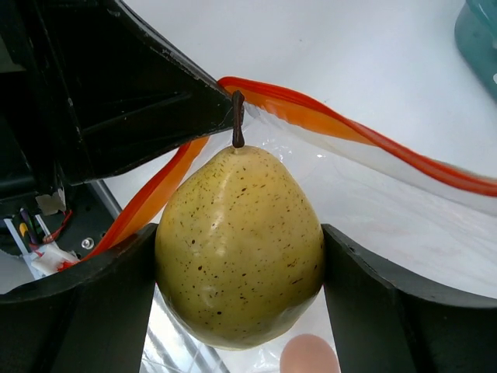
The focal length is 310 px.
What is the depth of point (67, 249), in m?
0.362
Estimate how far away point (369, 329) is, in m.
0.088
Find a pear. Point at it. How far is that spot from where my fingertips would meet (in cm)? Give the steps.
Where the fingertips would meet: pixel (240, 230), depth ≈ 14.9 cm
Pear: pixel (241, 241), depth ≈ 10.1 cm
Ahead = object depth − fingertip depth = 10.1 − 14.9 = -4.8 cm
Right of the fingertips ≈ 0.1 cm
Down from the fingertips ≈ -0.3 cm
Distance = √(ahead² + right² + down²) = √((-4.8)² + 0.1² + (-0.3)²) = 4.8 cm
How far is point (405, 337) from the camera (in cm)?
6.8
